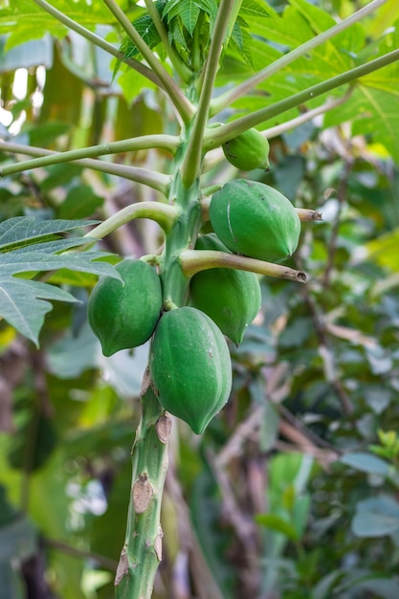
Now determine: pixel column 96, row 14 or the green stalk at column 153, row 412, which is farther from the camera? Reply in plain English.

That would be pixel column 96, row 14.

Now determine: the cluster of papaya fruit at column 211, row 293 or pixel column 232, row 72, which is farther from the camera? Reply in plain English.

That would be pixel column 232, row 72.

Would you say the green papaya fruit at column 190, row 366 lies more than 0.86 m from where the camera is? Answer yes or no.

Yes

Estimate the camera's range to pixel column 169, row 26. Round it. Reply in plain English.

That's 1.5 m.

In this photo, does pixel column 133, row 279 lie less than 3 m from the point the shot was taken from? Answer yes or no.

Yes

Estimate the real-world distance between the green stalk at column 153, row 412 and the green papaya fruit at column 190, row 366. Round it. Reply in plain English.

Close to 0.1 m.

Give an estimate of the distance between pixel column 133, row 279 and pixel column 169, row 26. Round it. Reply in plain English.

Looks like 0.4 m.

